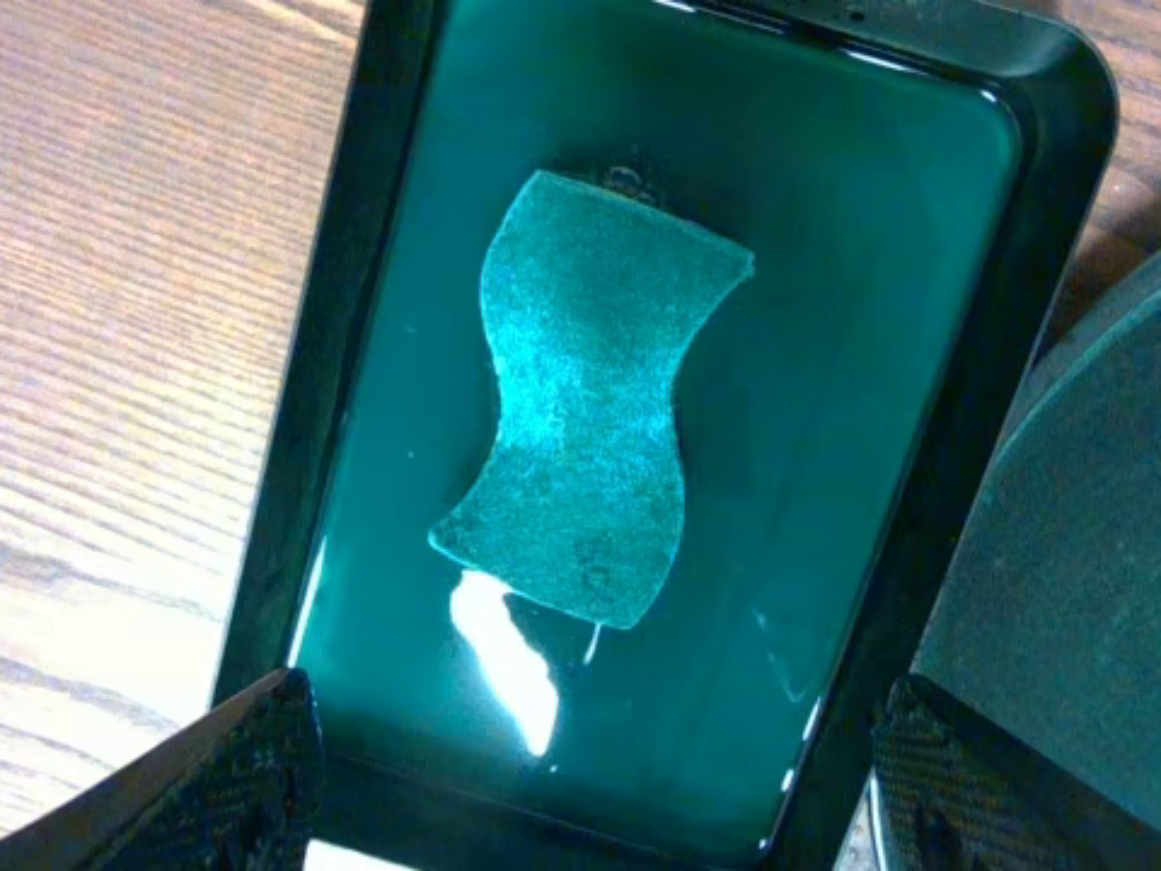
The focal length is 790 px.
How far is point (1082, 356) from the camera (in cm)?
22.7
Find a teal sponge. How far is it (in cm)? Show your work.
Position in the image: (588, 402)
Endpoints: (528, 599), (636, 202)
Span in pixels = √((636 - 528)² + (599 - 202)²) = 411 px
Physical span ≈ 12.1 cm
Distance from the camera = focal length · physical span / span in pixels = 790 · 12.1 / 411 = 23.3 cm
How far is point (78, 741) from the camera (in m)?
0.28
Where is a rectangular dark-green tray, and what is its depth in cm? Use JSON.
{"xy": [956, 485], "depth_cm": 22.2}
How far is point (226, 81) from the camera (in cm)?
24.1
